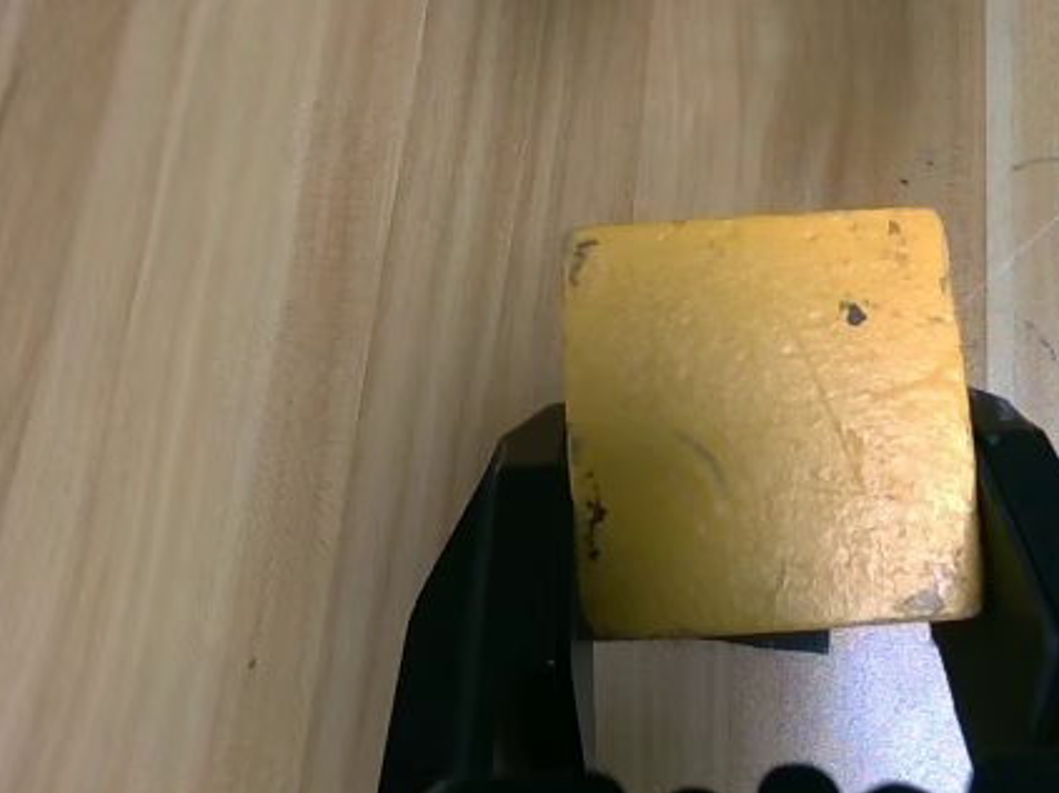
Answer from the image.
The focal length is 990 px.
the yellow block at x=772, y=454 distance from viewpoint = 10.0 centimeters
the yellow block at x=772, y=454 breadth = 4.1 centimeters
